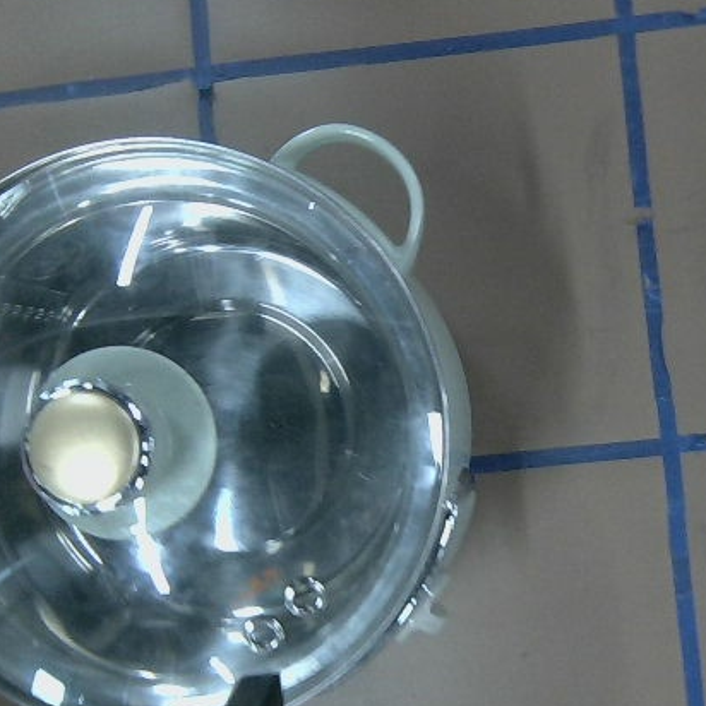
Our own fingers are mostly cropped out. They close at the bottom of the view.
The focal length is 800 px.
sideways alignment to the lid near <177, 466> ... 11.3 centimetres left.
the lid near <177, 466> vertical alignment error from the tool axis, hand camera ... 2.0 centimetres up.
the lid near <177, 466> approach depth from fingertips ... 12.5 centimetres.
